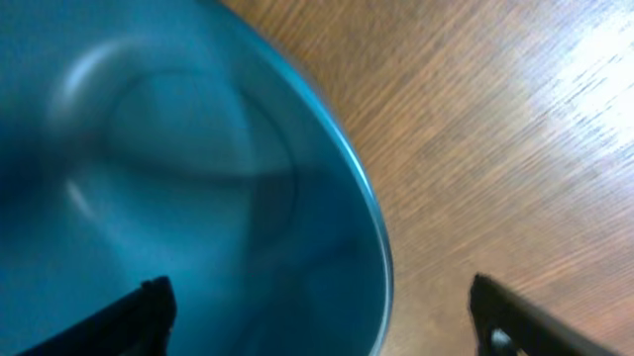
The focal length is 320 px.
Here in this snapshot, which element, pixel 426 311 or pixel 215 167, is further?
pixel 426 311

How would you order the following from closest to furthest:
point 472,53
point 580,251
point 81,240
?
point 472,53, point 580,251, point 81,240

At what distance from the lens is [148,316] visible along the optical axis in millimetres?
81

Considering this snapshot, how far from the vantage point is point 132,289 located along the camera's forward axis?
163mm

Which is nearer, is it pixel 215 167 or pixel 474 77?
pixel 474 77

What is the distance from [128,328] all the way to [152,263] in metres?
0.102

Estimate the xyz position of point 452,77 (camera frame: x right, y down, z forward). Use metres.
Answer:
(0.049, -0.035, 0.112)

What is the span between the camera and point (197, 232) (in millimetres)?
161

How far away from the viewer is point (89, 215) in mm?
157

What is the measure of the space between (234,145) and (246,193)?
2.3cm

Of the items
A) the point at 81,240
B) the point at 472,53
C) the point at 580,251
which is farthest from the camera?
the point at 81,240

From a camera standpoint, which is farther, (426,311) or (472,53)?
(426,311)

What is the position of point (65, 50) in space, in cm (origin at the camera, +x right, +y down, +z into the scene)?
(-9.4, -4.8, 12.1)

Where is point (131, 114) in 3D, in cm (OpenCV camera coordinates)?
(-7.9, -2.7, 13.8)

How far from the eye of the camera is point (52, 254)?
0.146 meters

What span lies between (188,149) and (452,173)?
0.368 feet

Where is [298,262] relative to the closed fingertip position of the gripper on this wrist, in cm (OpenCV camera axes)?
(-0.7, 0.4, 5.1)

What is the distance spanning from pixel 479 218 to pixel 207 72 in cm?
12.5

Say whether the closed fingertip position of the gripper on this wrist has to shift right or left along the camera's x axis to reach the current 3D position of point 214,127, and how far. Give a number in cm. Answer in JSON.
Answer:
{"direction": "left", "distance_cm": 4.2}

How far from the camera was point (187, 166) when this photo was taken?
14.6 cm

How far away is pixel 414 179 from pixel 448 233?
0.102 ft

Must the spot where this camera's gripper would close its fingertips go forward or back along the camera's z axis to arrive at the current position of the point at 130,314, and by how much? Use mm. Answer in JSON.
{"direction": "back", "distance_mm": 22}

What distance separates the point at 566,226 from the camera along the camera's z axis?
13.0 centimetres

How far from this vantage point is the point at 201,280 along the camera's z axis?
0.541 ft

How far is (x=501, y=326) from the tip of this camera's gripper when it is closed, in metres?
0.049

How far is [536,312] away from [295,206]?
0.306ft

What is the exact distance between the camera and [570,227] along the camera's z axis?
130mm
